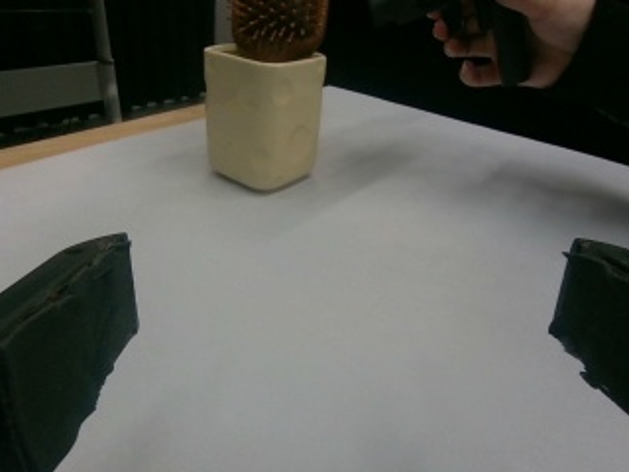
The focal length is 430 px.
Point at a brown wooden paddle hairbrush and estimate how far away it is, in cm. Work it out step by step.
Position in the image: (278, 24)
Opposite edges: (232, 31), (323, 31)
Apparent size = 323 - 232 = 91 px
Real size ≈ 7.3 cm
Depth = focal length × real size / apparent size = 430 × 7.3 / 91 = 34.5 cm
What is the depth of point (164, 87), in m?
2.343
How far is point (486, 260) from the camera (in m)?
0.320
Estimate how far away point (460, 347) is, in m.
0.243
